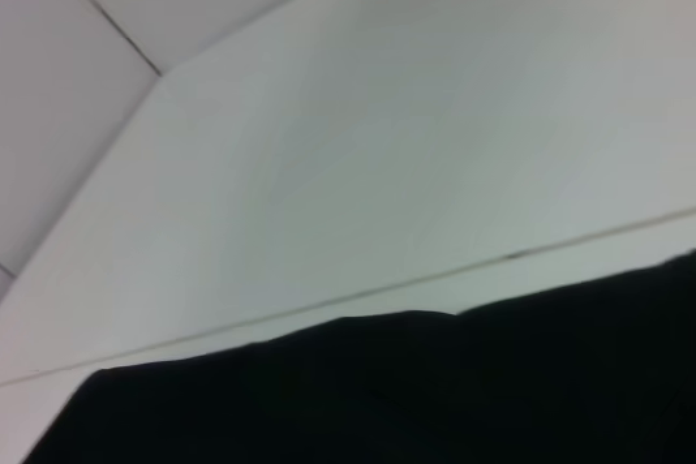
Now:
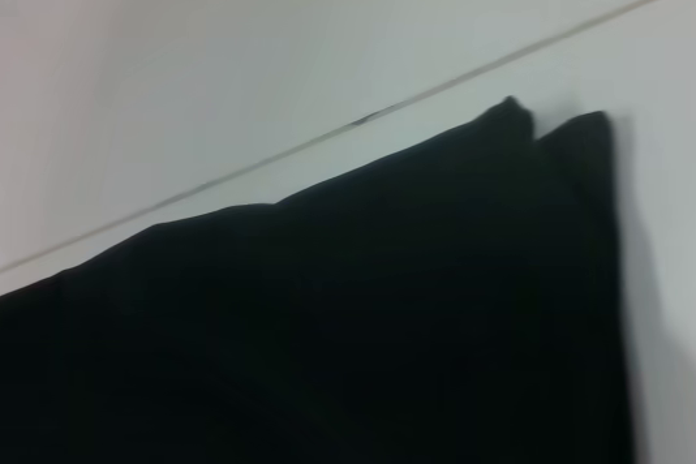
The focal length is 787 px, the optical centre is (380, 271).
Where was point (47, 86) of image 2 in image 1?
[223, 179]
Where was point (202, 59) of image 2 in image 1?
[367, 174]
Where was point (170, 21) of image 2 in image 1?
[340, 135]
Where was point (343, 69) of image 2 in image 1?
[499, 203]
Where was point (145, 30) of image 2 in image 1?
[316, 140]
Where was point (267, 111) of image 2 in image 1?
[425, 232]
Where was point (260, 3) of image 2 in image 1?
[424, 130]
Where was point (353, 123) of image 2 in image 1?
[506, 255]
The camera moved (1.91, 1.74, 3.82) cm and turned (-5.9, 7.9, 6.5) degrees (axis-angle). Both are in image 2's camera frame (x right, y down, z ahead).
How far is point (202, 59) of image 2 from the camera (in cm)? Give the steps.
Match in image 1: (367, 174)
Lens distortion: small
Without the rotation = (367, 174) rotated by (5.9, -7.9, -6.5) degrees = (240, 97)
Disparity in x = 240 − 202 = 38 px
Pixels from centre = 240 − 380 = -140 px
Depth = (focal length × move right − pixels from centre × move ahead) ÷ disparity = (787 × 1.91 − (-140) × 3.82) ÷ 38 = (1503.17 − (-534.8)) ÷ 38 = 2037.97 ÷ 38 = 53.6 cm
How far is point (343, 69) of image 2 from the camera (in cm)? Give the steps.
Match in image 1: (499, 203)
Lens distortion: small
Without the rotation = (499, 203) rotated by (5.9, -7.9, -6.5) degrees = (378, 115)
Disparity in y = 115 − 69 = 46 px
Pixels from centre = 115 − 271 = -156 px
Depth = (focal length × move down − pixels from centre × move ahead) ÷ disparity = (787 × 1.74 − (-156) × 3.82) ÷ 46 = (1369.38 − (-595.92)) ÷ 46 = 1965.3 ÷ 46 = 42.7 cm
